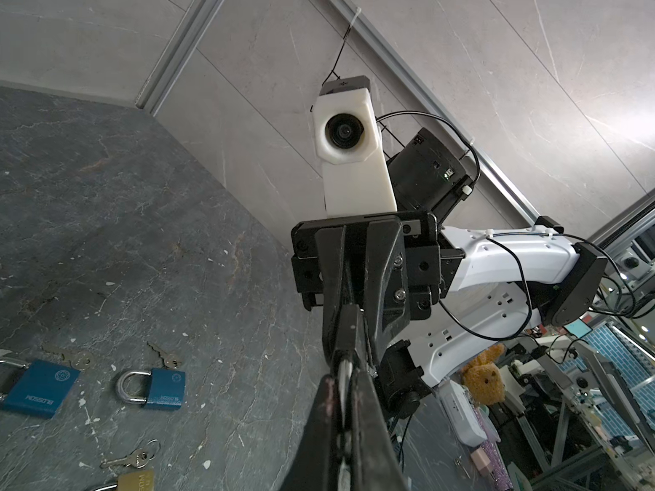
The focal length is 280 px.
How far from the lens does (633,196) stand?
1.944ft

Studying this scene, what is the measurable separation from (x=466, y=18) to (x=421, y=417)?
0.822 metres

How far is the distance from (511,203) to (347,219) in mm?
605

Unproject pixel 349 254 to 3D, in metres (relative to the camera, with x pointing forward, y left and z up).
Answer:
(0.177, -0.015, -0.005)

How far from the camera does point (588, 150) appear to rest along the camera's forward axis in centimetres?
58.3

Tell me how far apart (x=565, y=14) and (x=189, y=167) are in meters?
0.855

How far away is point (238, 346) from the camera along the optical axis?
0.436m

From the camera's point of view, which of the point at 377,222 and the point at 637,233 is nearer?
the point at 377,222

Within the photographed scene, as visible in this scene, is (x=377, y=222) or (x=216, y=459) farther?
(x=216, y=459)

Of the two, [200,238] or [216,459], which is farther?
[200,238]

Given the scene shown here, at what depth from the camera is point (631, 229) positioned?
0.587 metres

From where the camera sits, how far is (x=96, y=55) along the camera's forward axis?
0.560m

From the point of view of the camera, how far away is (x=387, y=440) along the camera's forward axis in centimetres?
7.2

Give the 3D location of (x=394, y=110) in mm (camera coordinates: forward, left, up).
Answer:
(642, -159, 299)

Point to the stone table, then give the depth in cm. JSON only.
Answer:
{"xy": [73, 190], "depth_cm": 41.6}

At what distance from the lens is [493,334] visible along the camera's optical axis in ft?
1.345

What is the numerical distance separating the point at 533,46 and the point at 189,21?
76.1 cm

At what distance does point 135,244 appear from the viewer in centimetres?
42.7
